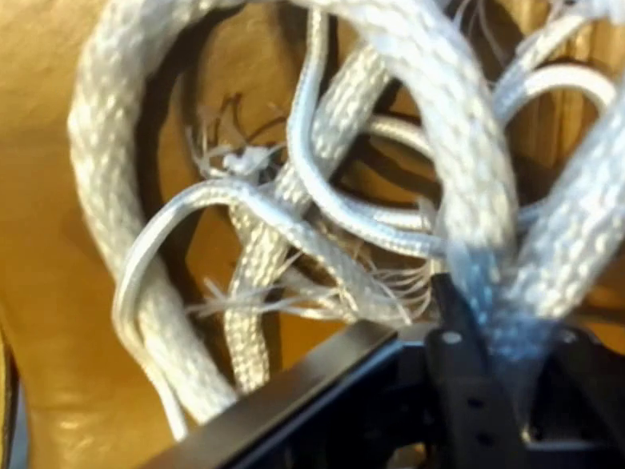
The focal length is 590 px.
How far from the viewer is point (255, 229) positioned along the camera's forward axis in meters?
0.195

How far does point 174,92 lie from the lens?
0.187 metres

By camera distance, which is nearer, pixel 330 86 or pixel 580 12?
pixel 580 12

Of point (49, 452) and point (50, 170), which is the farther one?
point (49, 452)

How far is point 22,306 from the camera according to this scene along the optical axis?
0.248 m

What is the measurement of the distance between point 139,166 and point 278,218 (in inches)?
2.14

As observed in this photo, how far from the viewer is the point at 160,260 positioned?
0.217 metres

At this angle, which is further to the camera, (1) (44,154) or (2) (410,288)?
(1) (44,154)

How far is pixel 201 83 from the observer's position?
0.602 feet

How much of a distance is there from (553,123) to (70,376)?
0.695 ft

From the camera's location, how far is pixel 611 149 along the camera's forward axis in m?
0.119

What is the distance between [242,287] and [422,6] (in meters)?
0.112

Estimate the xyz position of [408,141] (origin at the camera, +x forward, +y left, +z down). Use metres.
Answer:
(0.166, -0.027, -0.027)

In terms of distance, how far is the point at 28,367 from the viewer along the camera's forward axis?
0.851 feet

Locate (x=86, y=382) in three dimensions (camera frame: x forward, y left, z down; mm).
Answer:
(252, 92, 61)

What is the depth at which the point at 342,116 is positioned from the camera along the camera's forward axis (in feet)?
0.544

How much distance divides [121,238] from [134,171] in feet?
0.076

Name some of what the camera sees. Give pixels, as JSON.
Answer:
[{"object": "thinner cord", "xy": [302, 126]}]
